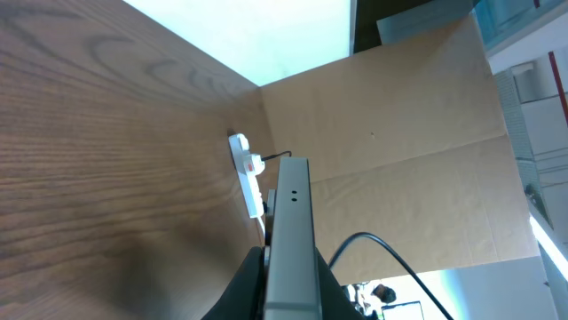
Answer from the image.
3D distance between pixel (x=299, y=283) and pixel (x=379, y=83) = 1.04 m
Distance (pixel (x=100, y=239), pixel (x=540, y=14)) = 2.88 m
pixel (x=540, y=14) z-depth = 2.03 m
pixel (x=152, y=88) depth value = 0.46 m
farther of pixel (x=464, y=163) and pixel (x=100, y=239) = pixel (x=464, y=163)
